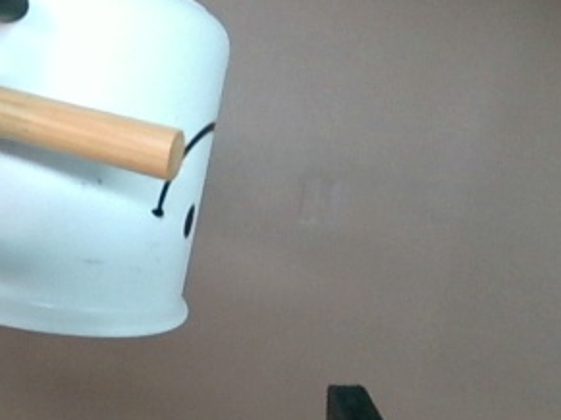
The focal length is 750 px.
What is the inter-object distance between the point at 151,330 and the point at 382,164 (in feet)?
1.05

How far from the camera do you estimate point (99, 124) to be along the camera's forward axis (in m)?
0.14

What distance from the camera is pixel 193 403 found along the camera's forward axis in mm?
472

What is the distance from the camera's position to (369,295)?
495mm

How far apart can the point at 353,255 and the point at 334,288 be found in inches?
0.94

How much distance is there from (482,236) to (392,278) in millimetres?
66

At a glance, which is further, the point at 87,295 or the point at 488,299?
the point at 488,299

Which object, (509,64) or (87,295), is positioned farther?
(509,64)

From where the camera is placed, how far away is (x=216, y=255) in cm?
47.1

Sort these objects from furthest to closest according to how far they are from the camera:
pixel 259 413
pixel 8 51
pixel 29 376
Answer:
pixel 259 413, pixel 29 376, pixel 8 51

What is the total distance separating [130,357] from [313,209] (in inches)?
5.76

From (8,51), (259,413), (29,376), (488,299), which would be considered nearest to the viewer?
(8,51)

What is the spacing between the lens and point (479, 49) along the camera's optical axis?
0.50 m

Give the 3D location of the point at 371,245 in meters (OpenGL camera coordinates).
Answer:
(0.055, -0.021, -0.493)

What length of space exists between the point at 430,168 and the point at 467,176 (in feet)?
0.08

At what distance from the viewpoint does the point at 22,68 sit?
162 millimetres

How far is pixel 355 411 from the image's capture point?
145mm

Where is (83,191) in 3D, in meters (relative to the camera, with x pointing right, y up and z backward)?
(-0.046, 0.004, -0.173)

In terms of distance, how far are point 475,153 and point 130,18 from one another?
1.210ft

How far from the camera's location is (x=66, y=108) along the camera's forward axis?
136 mm

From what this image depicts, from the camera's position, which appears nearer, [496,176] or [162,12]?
[162,12]

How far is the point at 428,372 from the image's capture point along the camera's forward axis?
19.92 inches

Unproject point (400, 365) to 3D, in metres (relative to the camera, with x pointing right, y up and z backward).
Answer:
(0.073, -0.096, -0.501)
